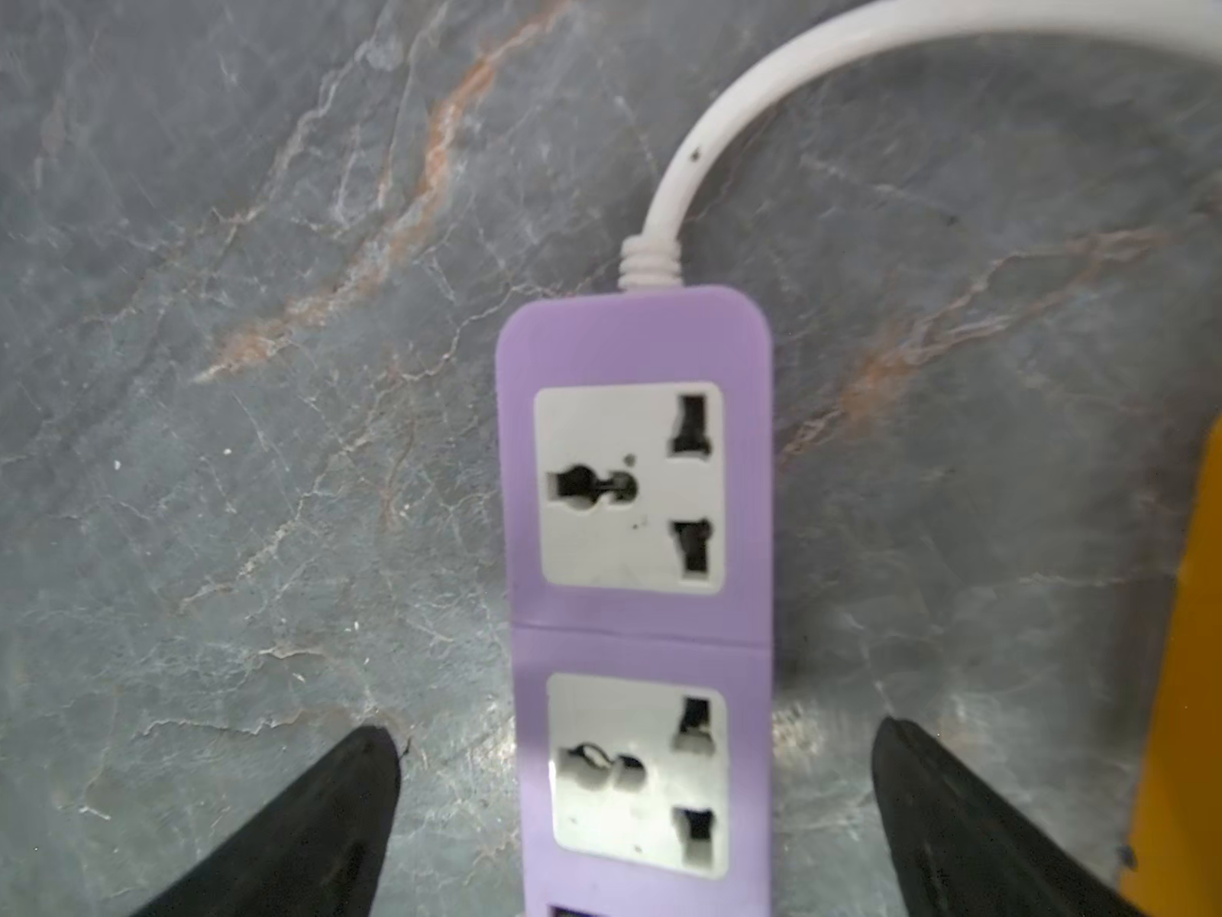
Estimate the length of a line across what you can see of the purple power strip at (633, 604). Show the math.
True span ≈ 5.1 cm
Edge pixels: (511, 607), (771, 601)
Span in pixels = √((771 - 511)² + (607 - 601)²) = 260 px
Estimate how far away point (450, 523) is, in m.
0.13
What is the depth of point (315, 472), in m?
0.14
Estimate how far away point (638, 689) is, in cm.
9.8
